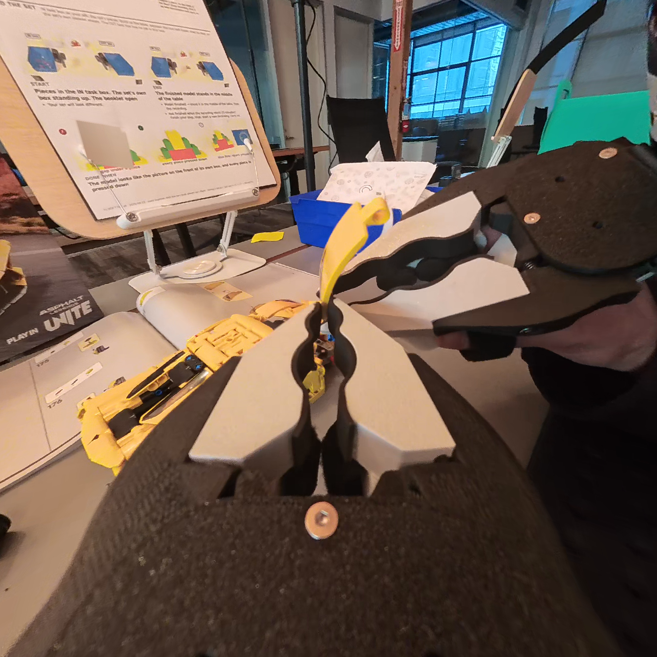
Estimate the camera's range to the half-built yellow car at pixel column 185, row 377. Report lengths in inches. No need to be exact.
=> 8
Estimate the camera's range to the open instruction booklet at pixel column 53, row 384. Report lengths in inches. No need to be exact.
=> 12
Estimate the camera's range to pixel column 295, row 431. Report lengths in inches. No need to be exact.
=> 3
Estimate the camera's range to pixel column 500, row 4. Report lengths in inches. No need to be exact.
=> 177
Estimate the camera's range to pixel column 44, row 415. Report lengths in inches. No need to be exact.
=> 10
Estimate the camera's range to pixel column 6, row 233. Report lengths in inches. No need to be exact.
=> 13
